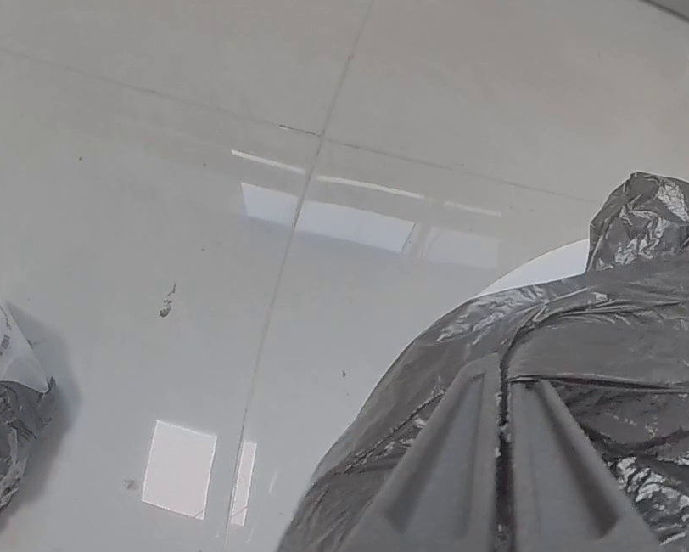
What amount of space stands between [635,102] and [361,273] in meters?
0.428

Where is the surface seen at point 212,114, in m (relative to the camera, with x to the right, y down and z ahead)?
(-0.132, -0.145, 0.411)

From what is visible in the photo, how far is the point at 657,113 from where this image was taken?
0.453 metres

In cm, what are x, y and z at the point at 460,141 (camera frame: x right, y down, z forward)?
(11.4, -13.5, 42.1)

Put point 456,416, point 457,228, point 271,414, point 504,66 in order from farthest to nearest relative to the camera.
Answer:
point 504,66, point 457,228, point 271,414, point 456,416

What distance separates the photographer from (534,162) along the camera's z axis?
0.419 metres

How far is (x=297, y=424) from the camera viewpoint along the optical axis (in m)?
0.344

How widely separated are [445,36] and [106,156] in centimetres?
38.8

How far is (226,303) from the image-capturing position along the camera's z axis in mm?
366

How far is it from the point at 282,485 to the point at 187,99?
341 millimetres

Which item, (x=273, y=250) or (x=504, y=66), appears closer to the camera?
(x=273, y=250)

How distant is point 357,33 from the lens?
17.83 inches

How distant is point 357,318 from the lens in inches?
14.49

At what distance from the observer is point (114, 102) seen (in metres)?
0.408

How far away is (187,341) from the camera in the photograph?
356 millimetres

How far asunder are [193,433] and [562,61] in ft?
1.845

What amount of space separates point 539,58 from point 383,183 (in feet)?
0.924

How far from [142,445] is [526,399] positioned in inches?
13.06

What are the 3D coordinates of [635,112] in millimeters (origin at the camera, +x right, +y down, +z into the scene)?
(370, -199, 452)

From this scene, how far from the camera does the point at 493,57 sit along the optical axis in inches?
18.04

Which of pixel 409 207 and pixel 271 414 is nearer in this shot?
pixel 271 414

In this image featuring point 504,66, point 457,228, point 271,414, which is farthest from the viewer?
point 504,66

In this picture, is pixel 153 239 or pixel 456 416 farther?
pixel 153 239
